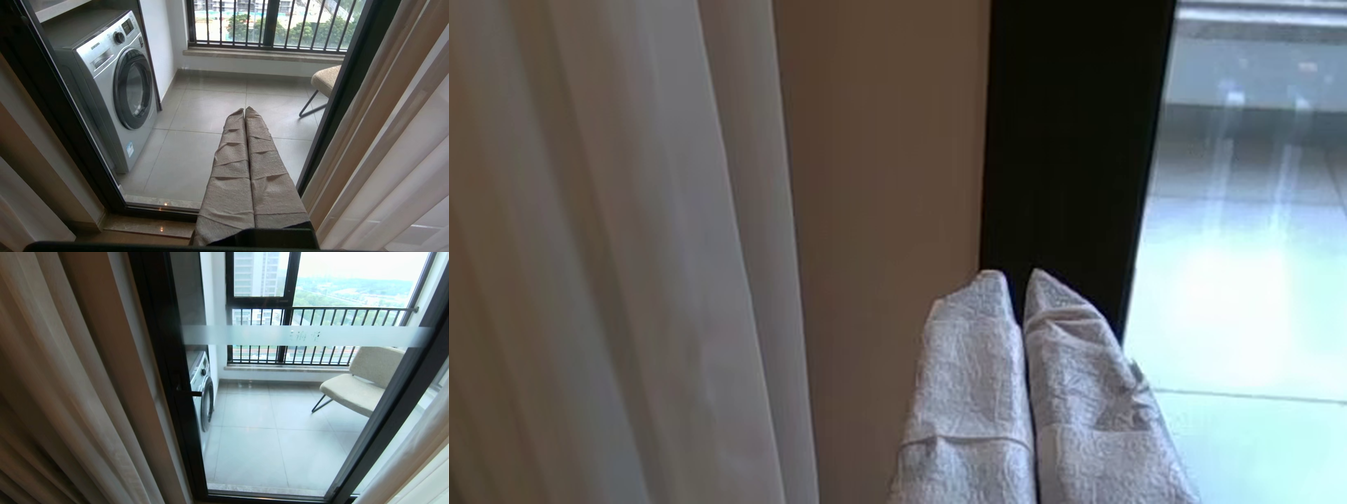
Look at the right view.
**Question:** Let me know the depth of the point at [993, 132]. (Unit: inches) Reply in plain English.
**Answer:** Relative to the camera, the point at [993, 132] sits at a depth of 26 in.

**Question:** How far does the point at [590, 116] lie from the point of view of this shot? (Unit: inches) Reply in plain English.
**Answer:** The point at [590, 116] sits 16 in from the camera.

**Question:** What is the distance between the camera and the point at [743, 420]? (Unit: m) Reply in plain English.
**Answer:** The range from the camera to the point at [743, 420] is 0.54 m.

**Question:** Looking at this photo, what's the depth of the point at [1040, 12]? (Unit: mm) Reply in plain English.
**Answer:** The z-distance from the camera to the point at [1040, 12] is 615 mm.

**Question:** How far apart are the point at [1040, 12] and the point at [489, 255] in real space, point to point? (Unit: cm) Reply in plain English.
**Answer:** The actual distance between the point at [1040, 12] and the point at [489, 255] is close to 33 cm.

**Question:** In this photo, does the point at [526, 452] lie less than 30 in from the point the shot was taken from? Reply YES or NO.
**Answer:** YES

